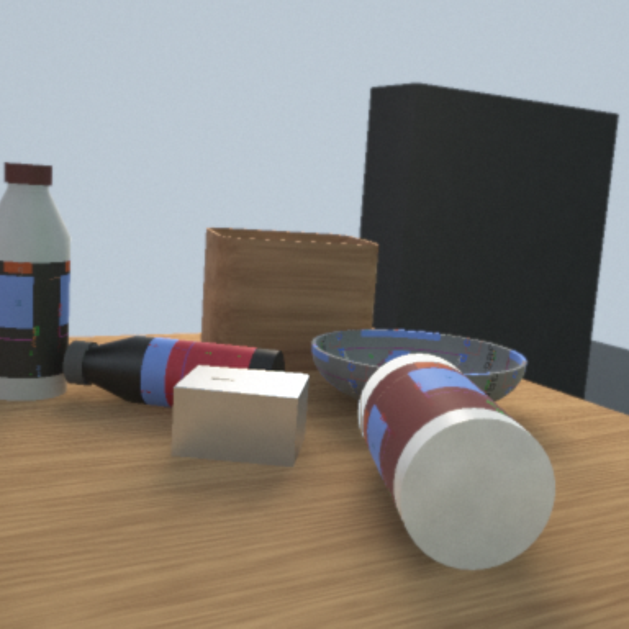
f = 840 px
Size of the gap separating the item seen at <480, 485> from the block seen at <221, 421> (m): 0.03
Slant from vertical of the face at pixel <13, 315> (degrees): 0
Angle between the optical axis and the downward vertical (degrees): 81
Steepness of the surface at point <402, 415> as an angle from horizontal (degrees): 51
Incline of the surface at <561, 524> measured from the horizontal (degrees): 0
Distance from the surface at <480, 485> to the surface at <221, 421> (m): 0.17
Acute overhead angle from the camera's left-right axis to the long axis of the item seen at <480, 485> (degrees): 85
